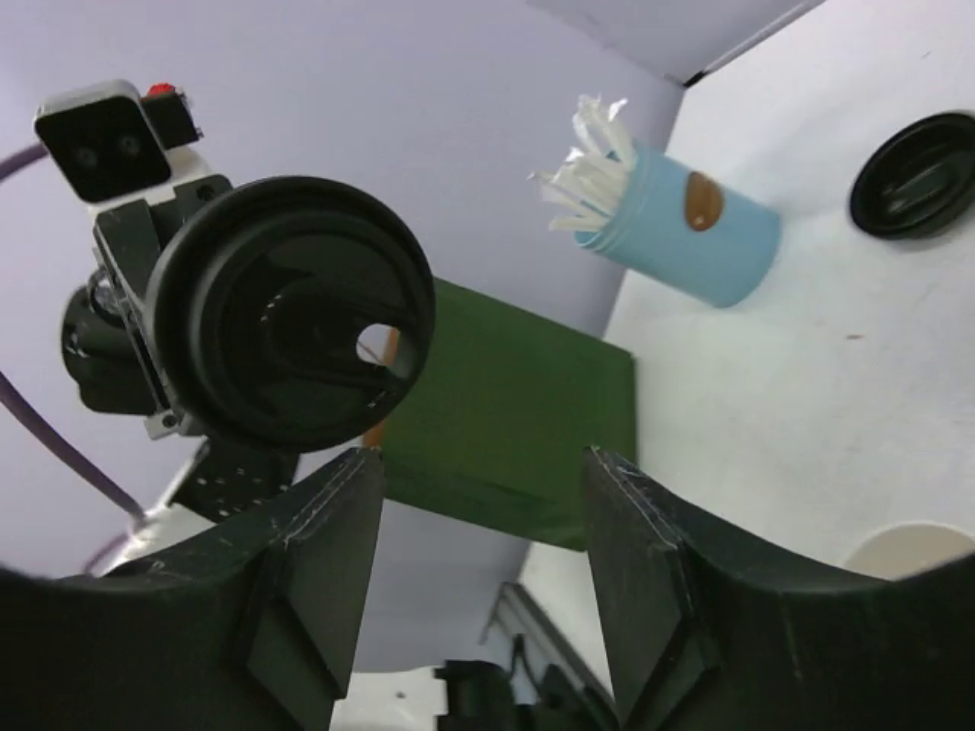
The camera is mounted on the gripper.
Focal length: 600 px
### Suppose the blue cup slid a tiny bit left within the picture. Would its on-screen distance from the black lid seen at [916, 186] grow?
Yes

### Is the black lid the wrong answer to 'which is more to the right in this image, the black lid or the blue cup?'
No

